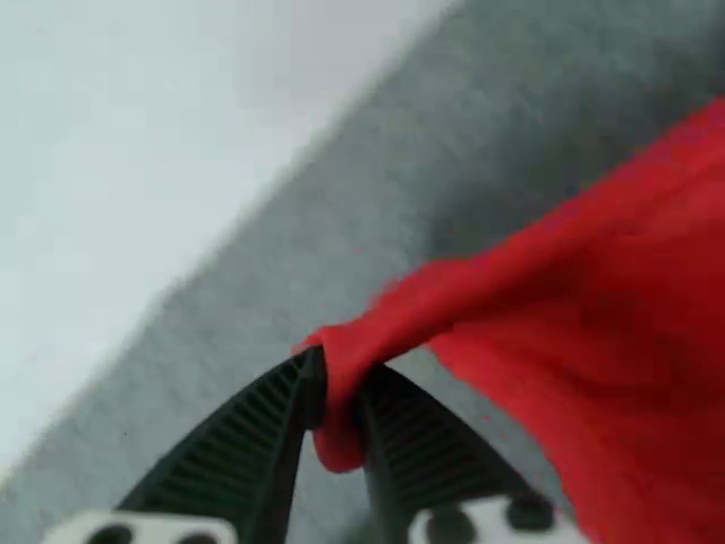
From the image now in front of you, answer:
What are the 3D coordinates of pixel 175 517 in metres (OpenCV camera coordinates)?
(-0.028, 0.036, 0.076)

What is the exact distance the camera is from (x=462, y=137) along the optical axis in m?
0.271

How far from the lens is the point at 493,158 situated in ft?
0.855

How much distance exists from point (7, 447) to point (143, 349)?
15.1 cm

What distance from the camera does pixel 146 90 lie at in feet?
0.904

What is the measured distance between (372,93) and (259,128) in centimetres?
7.5

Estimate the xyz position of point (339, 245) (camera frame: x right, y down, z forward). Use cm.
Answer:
(-1.2, -1.6, 29.2)

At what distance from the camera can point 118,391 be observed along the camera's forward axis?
34.8cm

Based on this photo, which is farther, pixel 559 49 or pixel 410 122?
pixel 410 122

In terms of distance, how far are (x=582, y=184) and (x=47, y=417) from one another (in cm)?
39.0

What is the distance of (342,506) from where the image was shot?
256 millimetres

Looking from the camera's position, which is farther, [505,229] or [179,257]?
[179,257]

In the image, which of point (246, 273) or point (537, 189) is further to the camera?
point (246, 273)

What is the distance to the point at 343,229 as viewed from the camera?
29.4 centimetres

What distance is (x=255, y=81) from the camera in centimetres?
30.2

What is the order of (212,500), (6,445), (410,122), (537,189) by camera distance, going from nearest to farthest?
(212,500)
(537,189)
(410,122)
(6,445)

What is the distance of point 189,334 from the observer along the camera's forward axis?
0.330m

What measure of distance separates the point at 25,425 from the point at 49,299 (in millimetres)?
116

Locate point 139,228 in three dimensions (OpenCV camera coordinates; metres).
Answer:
(-0.144, -0.029, 0.334)

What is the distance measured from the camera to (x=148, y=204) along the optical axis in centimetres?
32.6

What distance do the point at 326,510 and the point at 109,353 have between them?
0.202 meters

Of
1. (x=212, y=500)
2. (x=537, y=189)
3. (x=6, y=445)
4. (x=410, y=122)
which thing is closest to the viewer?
(x=212, y=500)
